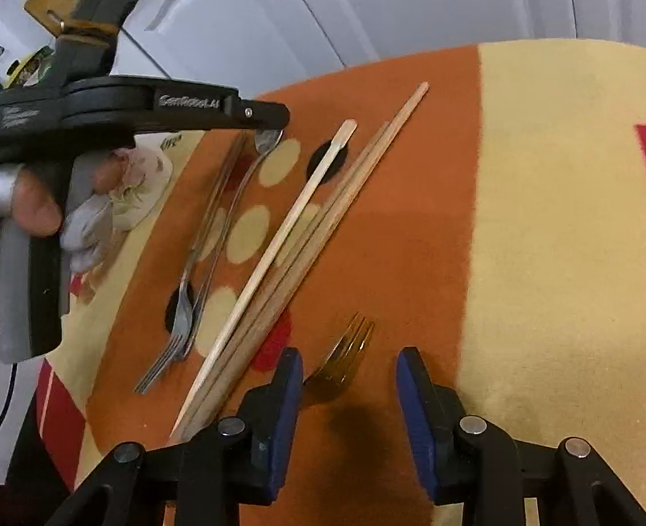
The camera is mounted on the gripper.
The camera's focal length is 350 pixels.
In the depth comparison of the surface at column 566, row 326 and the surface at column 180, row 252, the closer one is the surface at column 566, row 326.
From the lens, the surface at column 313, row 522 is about 108 millimetres away.
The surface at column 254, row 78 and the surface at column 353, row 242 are 718 millimetres apart.
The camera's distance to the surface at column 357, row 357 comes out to 134 millimetres.
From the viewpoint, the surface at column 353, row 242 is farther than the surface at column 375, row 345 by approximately 30 millimetres.
